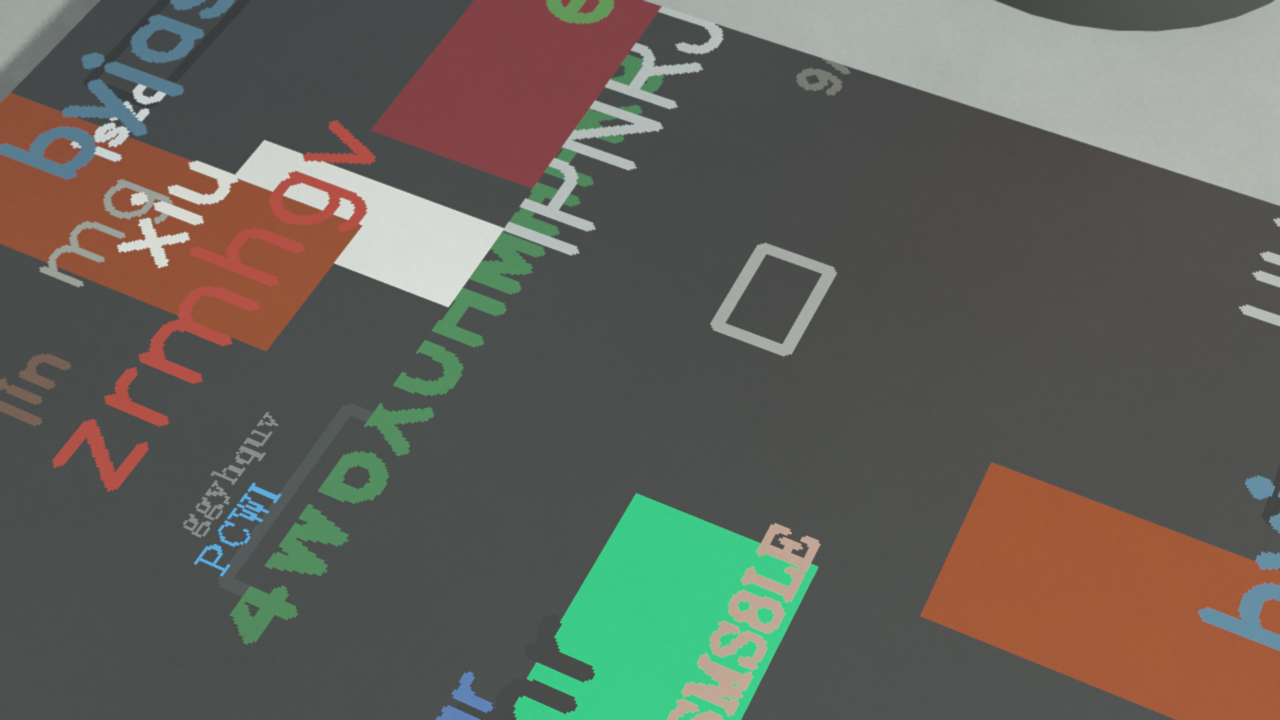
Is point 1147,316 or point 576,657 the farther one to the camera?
point 1147,316

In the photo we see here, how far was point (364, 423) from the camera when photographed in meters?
0.245

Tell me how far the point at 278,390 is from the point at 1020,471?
0.095 m

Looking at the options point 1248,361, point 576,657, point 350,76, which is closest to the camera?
point 576,657

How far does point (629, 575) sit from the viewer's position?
0.230 meters

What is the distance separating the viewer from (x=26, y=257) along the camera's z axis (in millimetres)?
262

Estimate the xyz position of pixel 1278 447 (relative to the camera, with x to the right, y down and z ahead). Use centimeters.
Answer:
(8.0, 1.1, 24.0)

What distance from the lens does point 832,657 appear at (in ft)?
0.732

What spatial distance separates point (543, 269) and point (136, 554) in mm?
66

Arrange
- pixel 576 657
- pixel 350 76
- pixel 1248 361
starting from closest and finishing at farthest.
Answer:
1. pixel 576 657
2. pixel 1248 361
3. pixel 350 76

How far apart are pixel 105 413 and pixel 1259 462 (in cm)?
14.6

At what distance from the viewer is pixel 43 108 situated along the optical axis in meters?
0.280

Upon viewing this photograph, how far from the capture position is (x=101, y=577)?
23.1 centimetres

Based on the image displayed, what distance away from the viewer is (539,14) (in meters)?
0.291

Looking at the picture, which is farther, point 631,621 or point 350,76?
point 350,76

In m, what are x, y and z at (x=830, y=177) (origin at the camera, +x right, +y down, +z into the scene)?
(0.027, -0.026, 0.269)

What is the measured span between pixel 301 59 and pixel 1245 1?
0.146 meters

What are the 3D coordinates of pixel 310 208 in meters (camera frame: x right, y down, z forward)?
(-0.046, -0.021, 0.267)

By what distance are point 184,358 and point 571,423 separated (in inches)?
2.05

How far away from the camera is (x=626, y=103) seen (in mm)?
279

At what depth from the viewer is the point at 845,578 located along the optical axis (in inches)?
9.04

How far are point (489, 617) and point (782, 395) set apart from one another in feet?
0.159
